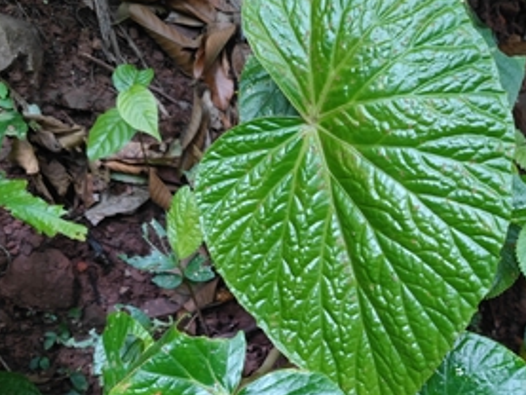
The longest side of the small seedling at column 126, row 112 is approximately 5.6 centimetres.
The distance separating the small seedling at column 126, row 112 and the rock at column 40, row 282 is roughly 11.4 centimetres.
